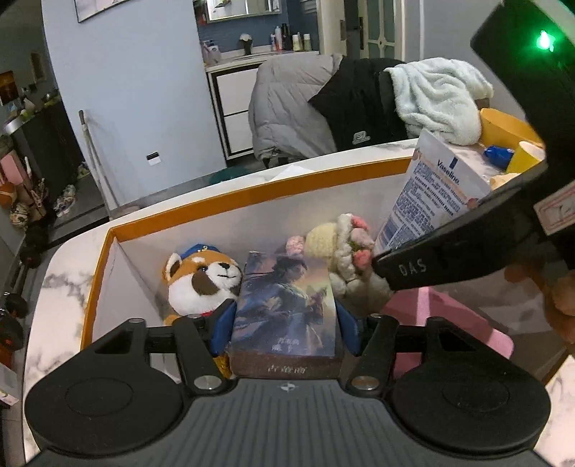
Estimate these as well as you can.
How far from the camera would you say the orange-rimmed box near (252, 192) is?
20.1 centimeters
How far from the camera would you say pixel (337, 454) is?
3.9 centimeters
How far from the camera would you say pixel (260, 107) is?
73.6 centimeters
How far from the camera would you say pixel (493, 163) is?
38.9 centimeters
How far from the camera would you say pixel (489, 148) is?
38.8 centimeters
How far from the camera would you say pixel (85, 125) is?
103.2 centimeters
